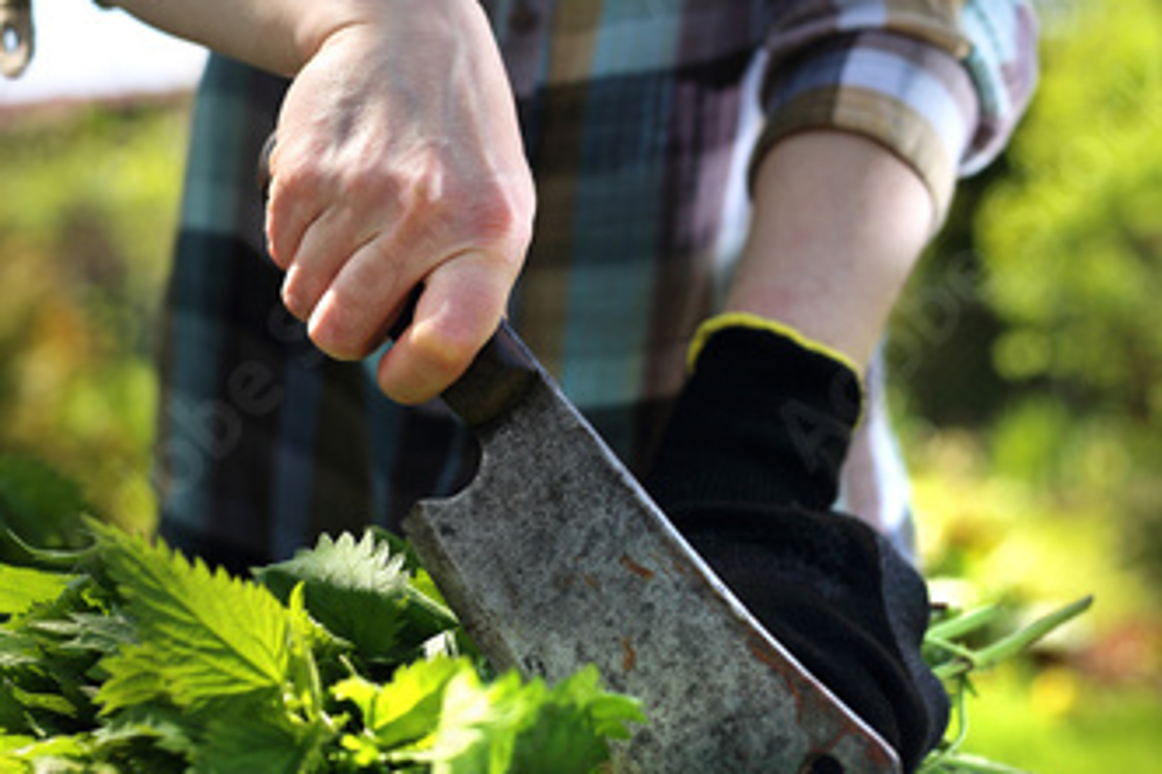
**What depth would a depth sensor at the camera report for the meat cleaver at 638,628?**
70.8 centimeters

**From the camera, how far is the point at 855,660?**
75.1 centimeters

**How far does the camera sit from the black glove?**
79.5 centimeters

**Depth to the shirt cuff at 880,103, please.**
95.2 centimeters

**The shirt cuff at 880,103 is how far from the meat cleaver at 638,628?**
33.3 centimeters

**Of the two, the point at 540,719 and the point at 575,169, which one is farther back?**
The point at 575,169

**Tell me the distance between the camera and the point at 421,478.**
115.1 centimeters

**Could you tell me how far apart the point at 421,478 and the black glove at 792,523 really are?**
37.2 centimeters

